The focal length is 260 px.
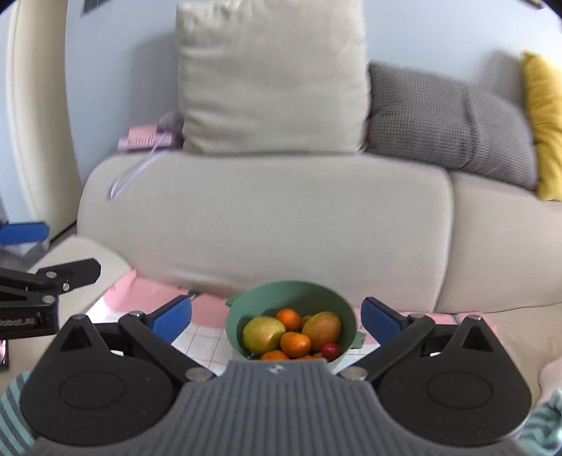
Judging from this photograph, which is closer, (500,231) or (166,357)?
(166,357)

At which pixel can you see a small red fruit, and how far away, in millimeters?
(331,350), 356 millimeters

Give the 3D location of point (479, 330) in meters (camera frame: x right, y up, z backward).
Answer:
(0.071, -0.033, -0.068)

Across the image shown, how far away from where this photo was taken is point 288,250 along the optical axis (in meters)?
0.505

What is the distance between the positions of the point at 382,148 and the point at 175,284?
550 mm

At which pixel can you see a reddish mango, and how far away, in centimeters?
[321, 330], 38.1 centimeters

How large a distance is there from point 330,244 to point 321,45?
39.4cm

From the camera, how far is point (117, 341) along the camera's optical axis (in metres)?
0.078

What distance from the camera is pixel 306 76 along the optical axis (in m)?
0.435

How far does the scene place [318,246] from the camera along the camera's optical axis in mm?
495

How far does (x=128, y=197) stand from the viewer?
0.549m

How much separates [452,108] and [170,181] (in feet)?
2.075

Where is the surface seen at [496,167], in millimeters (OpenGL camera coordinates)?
(476, 150, -413)

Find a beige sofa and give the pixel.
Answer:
(263, 225)

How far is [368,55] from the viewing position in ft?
1.596

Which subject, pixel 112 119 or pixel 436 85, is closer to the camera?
pixel 436 85

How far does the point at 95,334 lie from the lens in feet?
0.215

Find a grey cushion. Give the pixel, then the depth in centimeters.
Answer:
(450, 123), 41.7 centimeters

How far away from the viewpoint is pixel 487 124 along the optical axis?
39.2 centimetres

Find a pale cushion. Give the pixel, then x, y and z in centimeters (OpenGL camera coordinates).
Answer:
[274,77], at (-0.8, 30.7, -44.3)

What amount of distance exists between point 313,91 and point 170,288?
0.521 metres

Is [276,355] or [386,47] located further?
[386,47]

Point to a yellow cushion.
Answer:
(544, 123)
